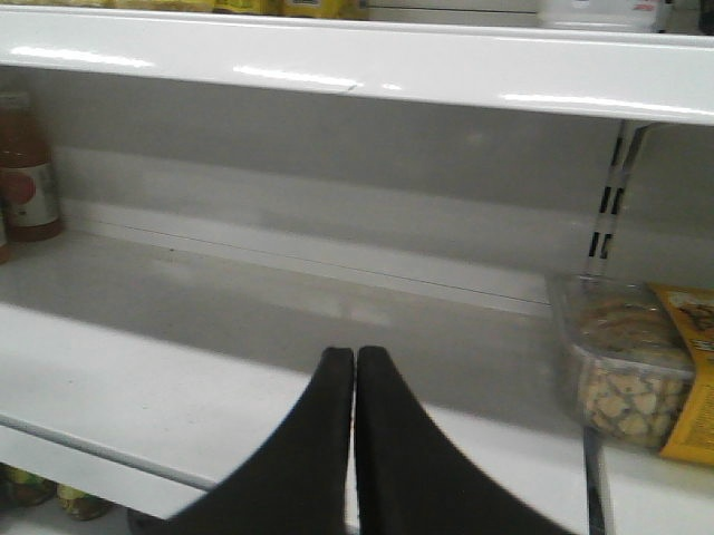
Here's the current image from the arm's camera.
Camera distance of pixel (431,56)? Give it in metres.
0.230

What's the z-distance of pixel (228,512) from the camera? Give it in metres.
0.061

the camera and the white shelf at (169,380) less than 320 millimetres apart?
No.

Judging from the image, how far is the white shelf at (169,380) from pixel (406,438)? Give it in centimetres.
46.4

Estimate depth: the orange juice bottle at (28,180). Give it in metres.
0.735

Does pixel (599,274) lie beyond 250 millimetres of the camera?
Yes.

